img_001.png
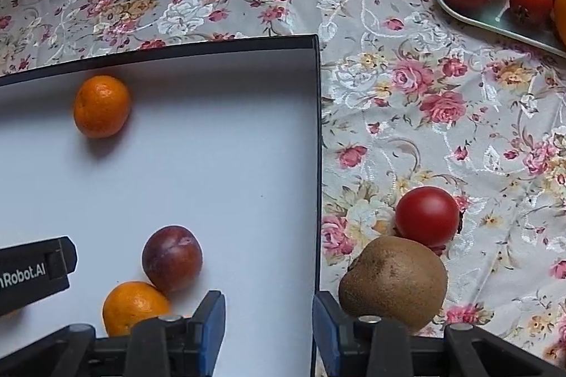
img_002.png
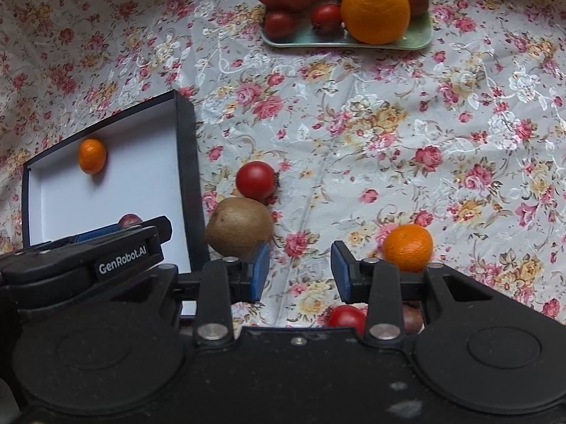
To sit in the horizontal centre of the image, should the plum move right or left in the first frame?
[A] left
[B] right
[B]
